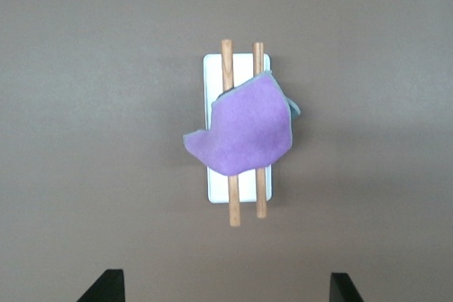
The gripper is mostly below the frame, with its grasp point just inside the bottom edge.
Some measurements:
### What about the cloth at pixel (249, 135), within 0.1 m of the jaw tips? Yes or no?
no

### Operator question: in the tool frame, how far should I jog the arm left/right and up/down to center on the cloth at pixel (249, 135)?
right by 0.008 m; up by 0.068 m

